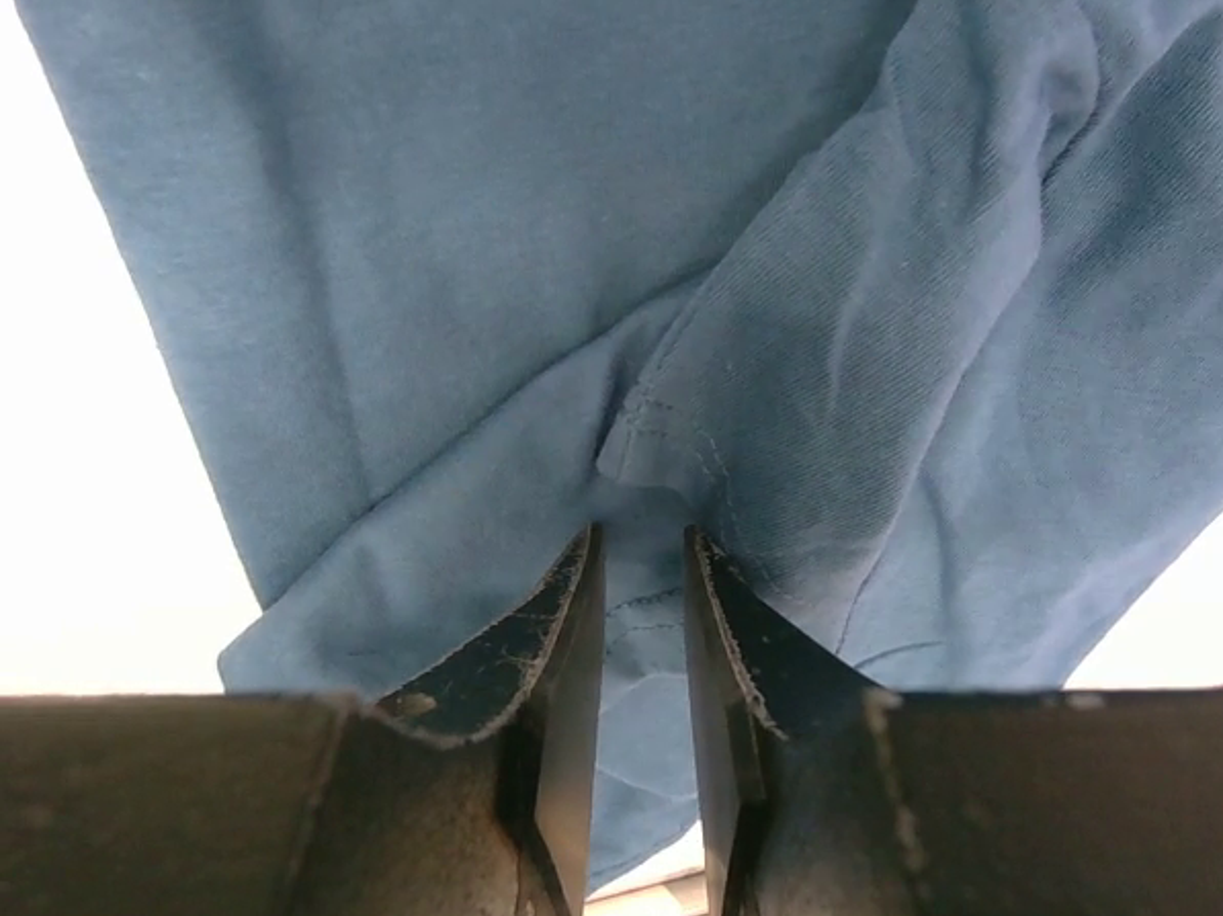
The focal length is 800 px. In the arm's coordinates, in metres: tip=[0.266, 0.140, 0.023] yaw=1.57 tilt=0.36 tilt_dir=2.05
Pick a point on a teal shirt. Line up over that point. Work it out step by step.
Teal shirt: at (513, 212)
Where the gripper would land: (626, 518)
Gap right in the picture ≈ -0.014 m
Gap up in the picture ≈ 0.065 m
Picture right, in the arm's axes = (cos(yaw), sin(yaw)) = (cos(1.57), sin(1.57)) = (0.001, 1.000)
Picture up, in the arm's axes = (-sin(yaw), cos(yaw)) = (-1.000, 0.001)
Move = gap right * picture right + gap up * picture up = -0.014 * (0.001, 1.000) + 0.065 * (-1.000, 0.001) = (-0.065, -0.014) m
New position = tip + move = (0.266, 0.140) + (-0.065, -0.014) = (0.201, 0.126) m
Length of the move = sqrt((-0.065)^2 + (-0.014)^2) = 0.066 m
Lined up before moving (within 0.02 m)? 0.066 >= 0.02, so no
